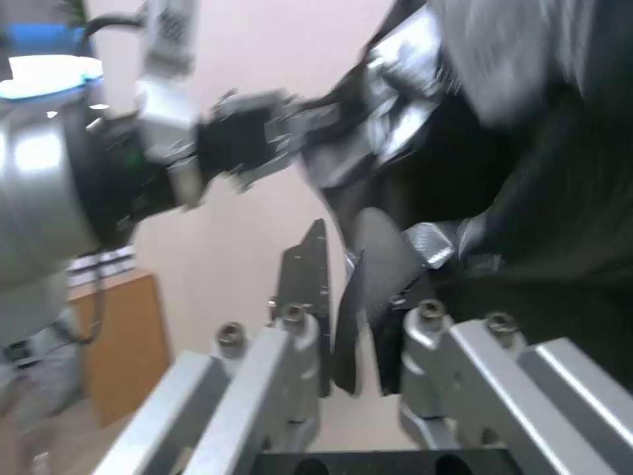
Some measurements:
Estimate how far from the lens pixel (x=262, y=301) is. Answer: 753 millimetres.
